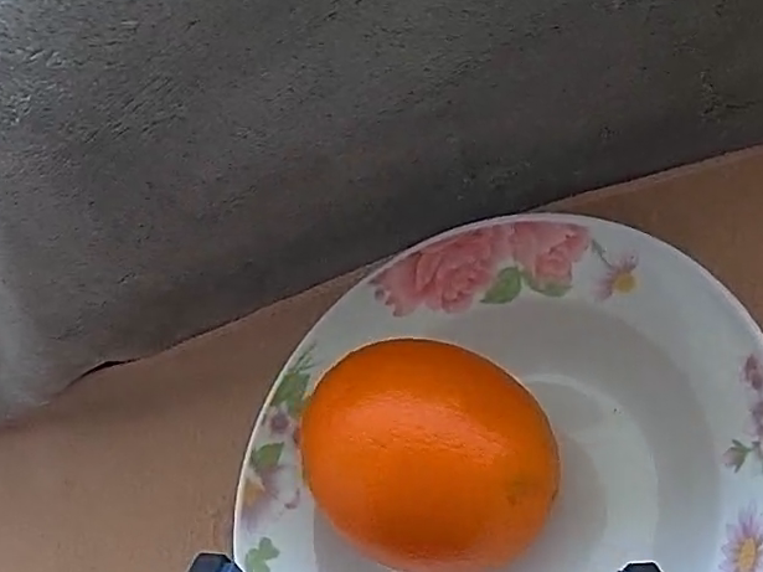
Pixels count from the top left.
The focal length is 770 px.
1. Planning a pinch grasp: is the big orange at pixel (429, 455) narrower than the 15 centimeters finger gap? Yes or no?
yes
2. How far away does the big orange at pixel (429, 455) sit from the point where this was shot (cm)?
19.1 centimeters
